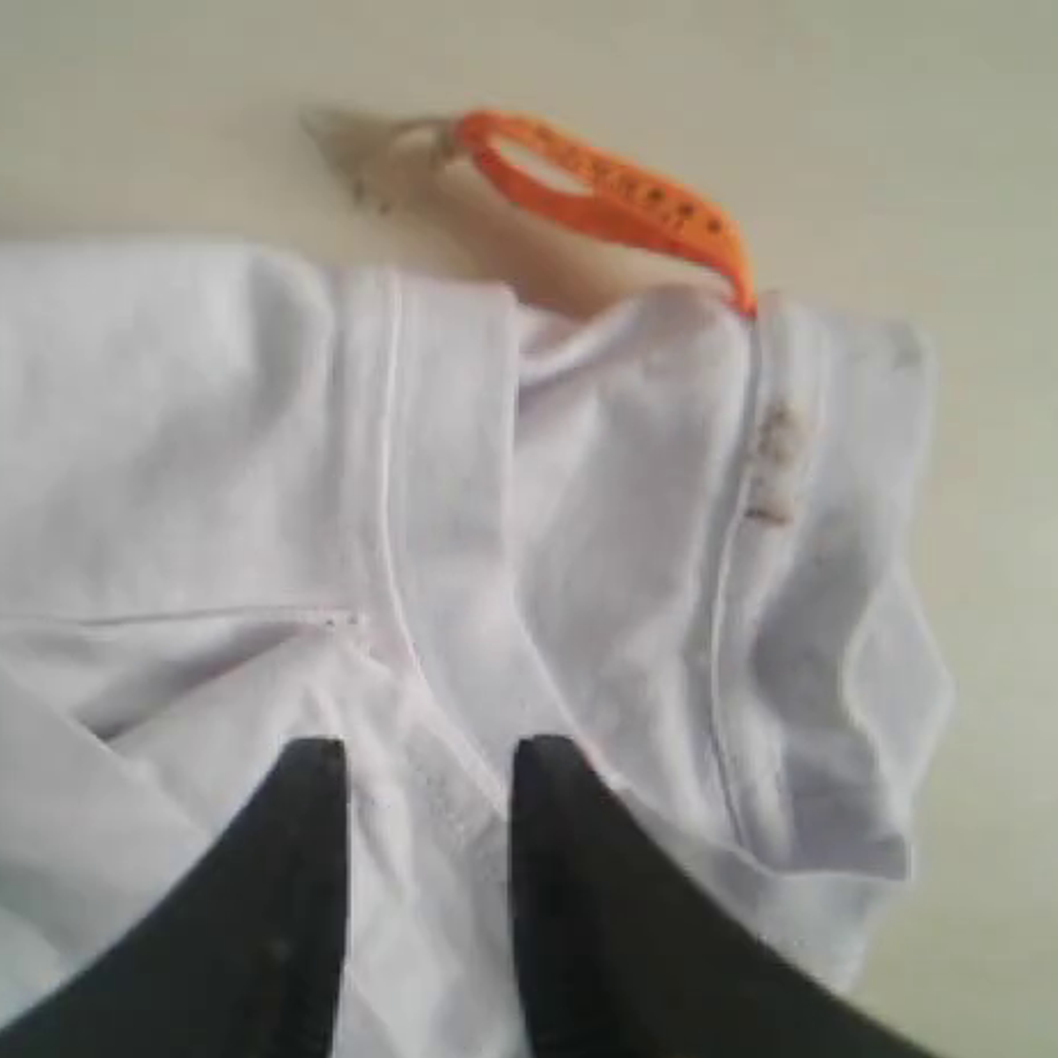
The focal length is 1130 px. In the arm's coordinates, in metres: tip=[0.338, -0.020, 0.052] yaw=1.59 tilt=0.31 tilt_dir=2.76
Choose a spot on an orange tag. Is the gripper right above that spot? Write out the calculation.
Orange tag: at (639, 207)
Going straight down, the gripper lands at: (383, 693)
Error right in the image ≈ 0.034 m
Error up in the image ≈ 0.073 m
Image right, in the arm's axes = (cos(yaw), sin(yaw)) = (cos(1.59), sin(1.59)) = (-0.019, 1.000)
Image up, in the arm's axes = (-sin(yaw), cos(yaw)) = (-1.000, -0.019)
Move = error right × image right + error up × image up = 0.034 × (-0.019, 1.000) + 0.073 × (-1.000, -0.019) = (-0.074, 0.033) m
Target = tip + move = (0.338, -0.020) + (-0.074, 0.033) = (0.264, 0.013) m
Length of the move = √((-0.074)² + 0.033²) = 0.081 m
Lined up (within 0.02 m)? 0.081 ≥ 0.02, so no
